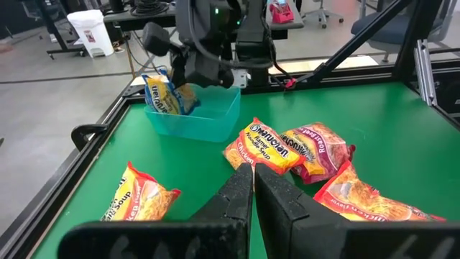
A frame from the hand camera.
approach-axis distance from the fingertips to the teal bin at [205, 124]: 13.1 inches
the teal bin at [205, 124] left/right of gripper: Left
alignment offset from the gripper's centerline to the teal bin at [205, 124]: 2.4 inches to the left, then 3.4 inches down
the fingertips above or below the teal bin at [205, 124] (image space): Below
